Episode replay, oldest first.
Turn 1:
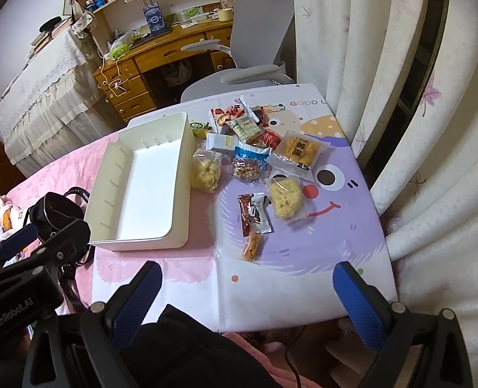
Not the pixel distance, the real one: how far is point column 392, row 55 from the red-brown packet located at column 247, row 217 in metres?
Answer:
Approximately 0.392 meters.
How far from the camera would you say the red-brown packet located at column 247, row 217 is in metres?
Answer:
Approximately 0.391 meters.
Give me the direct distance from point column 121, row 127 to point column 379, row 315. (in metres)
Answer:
Approximately 1.905 meters.
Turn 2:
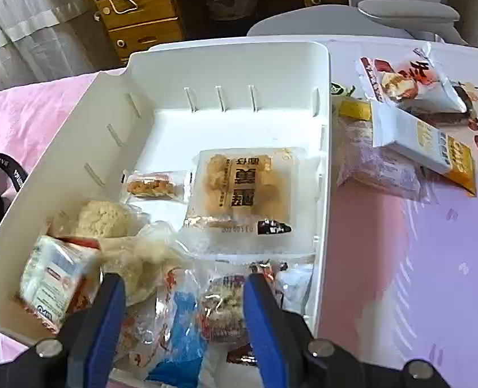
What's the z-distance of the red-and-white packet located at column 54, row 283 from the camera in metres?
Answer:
Approximately 0.227 meters.
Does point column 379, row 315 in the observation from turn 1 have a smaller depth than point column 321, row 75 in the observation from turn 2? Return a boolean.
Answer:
True
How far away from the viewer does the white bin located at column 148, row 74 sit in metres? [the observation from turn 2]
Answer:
Approximately 0.380 meters.
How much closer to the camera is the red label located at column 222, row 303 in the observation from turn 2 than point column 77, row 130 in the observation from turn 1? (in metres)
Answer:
1.064 meters.
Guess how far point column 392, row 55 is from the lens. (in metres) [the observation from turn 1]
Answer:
Approximately 0.205 meters.
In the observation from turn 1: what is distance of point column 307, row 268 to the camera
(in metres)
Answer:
Approximately 0.342 meters.
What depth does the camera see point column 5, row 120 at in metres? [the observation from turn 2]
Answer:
Approximately 0.736 meters.
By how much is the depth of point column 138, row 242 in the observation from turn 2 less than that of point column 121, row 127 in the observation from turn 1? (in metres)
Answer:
1.237 meters.
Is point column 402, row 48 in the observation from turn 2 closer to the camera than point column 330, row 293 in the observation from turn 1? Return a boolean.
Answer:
False
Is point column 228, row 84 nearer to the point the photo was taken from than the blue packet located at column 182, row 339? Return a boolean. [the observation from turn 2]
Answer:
False
